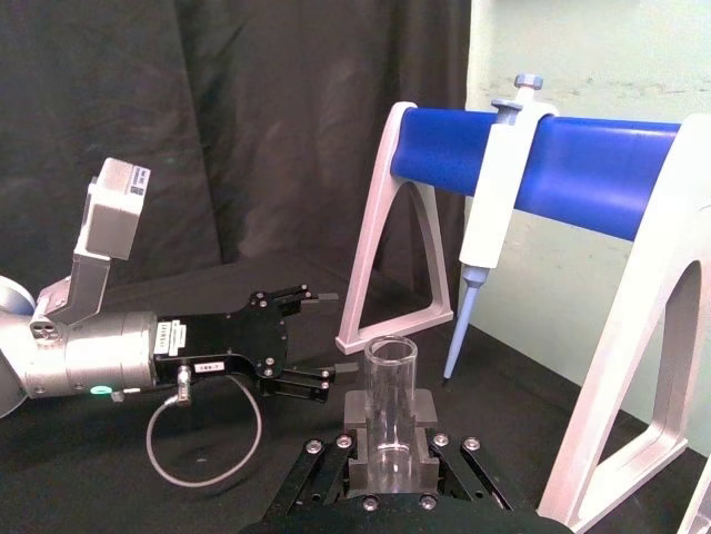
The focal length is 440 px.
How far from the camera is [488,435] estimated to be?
402mm

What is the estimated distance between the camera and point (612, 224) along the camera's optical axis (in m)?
0.269

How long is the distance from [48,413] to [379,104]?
0.682 m

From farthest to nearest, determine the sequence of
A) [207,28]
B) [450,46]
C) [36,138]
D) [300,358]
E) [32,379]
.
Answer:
[450,46]
[207,28]
[36,138]
[300,358]
[32,379]

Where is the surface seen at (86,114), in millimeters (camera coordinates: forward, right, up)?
(585, -362, 207)

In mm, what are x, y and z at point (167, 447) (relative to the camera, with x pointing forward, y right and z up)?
(382, -165, -158)

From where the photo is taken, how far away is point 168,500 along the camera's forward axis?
0.336 metres

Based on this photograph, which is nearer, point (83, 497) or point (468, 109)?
point (83, 497)

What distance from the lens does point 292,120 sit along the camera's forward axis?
745 millimetres

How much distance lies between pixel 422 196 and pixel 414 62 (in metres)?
0.424

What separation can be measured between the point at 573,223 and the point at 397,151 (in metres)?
0.208

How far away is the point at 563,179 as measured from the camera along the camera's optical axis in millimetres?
296

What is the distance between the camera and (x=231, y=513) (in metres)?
0.325

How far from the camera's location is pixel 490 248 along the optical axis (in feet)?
1.050

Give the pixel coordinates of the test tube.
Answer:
[389, 406]

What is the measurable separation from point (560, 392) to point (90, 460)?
45.1 cm

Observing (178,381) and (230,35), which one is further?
(230,35)

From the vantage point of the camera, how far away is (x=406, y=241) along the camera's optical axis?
93.7 cm
